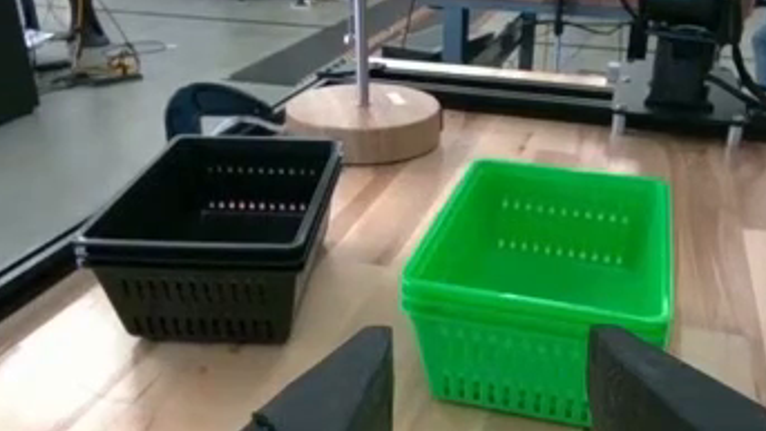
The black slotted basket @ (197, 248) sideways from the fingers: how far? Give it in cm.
12.7 centimeters to the left
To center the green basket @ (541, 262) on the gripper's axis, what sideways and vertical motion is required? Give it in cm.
5.4 centimeters to the right / 11.1 centimeters down
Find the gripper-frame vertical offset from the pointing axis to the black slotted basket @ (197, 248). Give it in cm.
7.1 centimeters down
